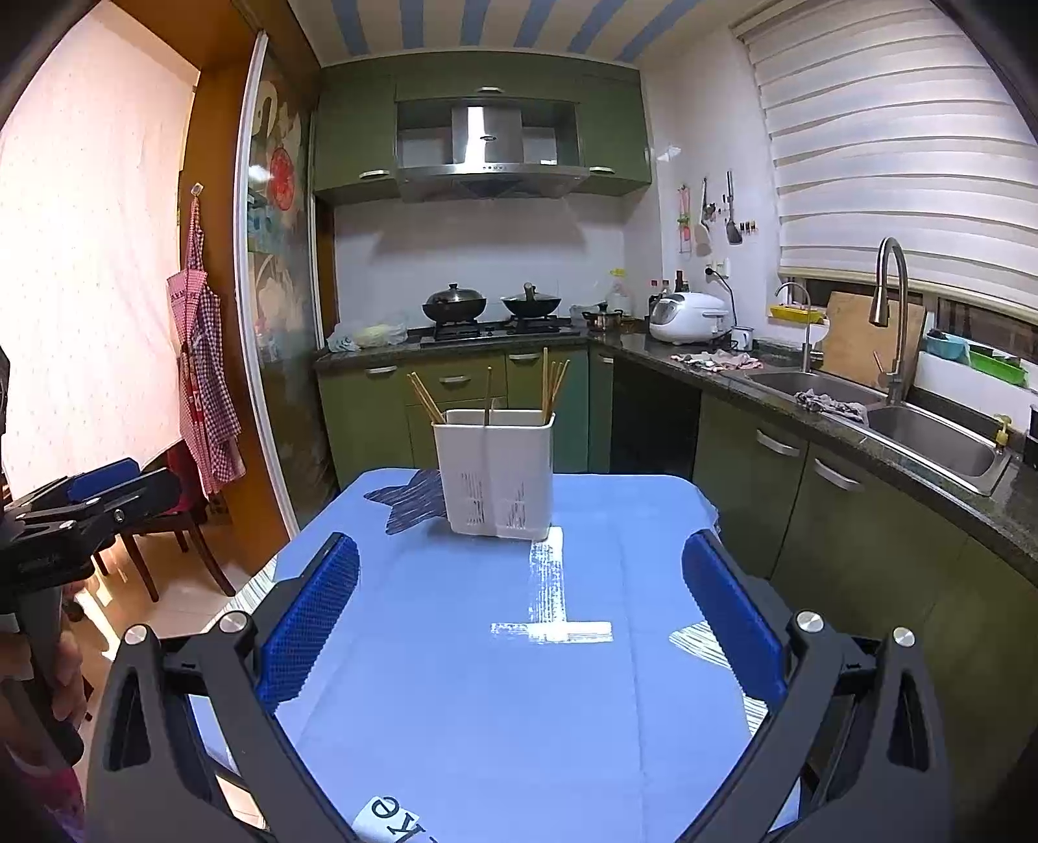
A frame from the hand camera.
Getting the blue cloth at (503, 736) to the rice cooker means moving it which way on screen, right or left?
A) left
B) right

B) right

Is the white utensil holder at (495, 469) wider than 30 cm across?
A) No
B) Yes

A) No

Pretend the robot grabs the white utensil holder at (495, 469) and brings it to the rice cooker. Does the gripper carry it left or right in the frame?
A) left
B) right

B) right

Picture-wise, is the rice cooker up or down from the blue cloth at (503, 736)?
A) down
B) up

B) up

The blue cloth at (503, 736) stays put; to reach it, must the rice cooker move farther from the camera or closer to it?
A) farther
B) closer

B) closer

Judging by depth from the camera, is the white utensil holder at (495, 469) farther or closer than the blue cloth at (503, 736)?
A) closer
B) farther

B) farther

